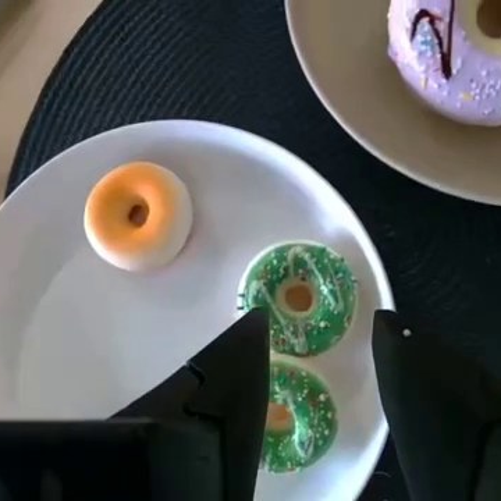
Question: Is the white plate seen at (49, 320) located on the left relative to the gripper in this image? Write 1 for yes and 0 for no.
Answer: 1

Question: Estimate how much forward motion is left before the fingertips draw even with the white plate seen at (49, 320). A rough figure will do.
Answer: around 10 centimeters

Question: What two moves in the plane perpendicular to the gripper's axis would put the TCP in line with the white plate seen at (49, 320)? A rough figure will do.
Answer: 13 centimeters to the left, 5 centimeters down

